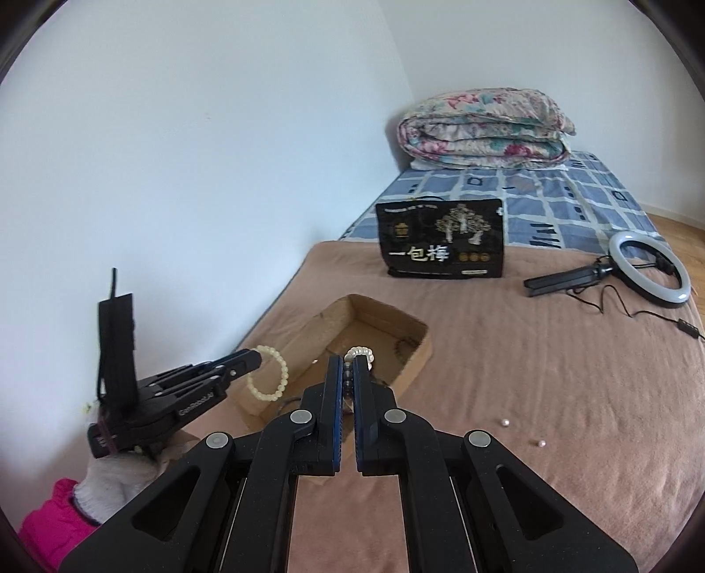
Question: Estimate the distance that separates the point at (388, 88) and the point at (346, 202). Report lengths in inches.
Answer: 27.1 in

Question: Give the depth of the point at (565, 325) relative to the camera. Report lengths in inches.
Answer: 12.8 in

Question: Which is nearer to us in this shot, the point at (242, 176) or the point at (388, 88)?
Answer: The point at (242, 176)

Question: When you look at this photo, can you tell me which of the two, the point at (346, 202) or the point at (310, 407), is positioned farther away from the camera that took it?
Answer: The point at (346, 202)

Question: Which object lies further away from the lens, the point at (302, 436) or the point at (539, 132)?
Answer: The point at (539, 132)

